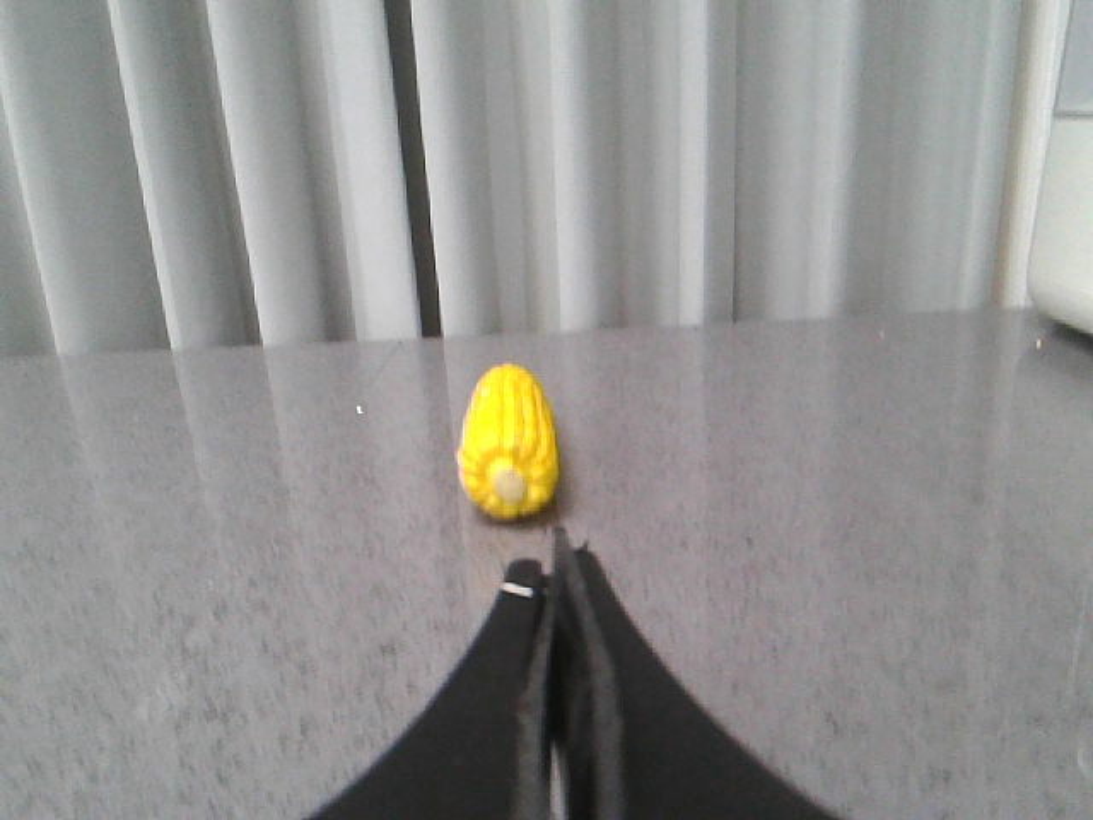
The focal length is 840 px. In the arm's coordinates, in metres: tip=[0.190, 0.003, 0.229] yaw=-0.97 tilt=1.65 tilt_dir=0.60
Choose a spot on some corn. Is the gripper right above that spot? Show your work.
Corn: pixel (509, 438)
Spot straight below the gripper: below the image
Offset right in the image ~ -0.028 m
Offset up in the image ~ 0.279 m
Image right, in the arm's axes = (cos(yaw), sin(yaw)) = (cos(-0.97), sin(-0.97)) = (0.565, -0.825)
Image up, in the arm's axes = (-sin(yaw), cos(yaw)) = (0.825, 0.565)
Move = offset right * image right + offset up * image up = -0.028 * (0.565, -0.825) + 0.279 * (0.825, 0.565) = (0.214, 0.181) m
New position = tip + move = (0.190, 0.003) + (0.214, 0.181) = (0.404, 0.184) m
Length of the move = sqrt(0.214**2 + 0.181**2) = 0.280 m
Lined up (within 0.02 m)? 0.280 >= 0.02, so no
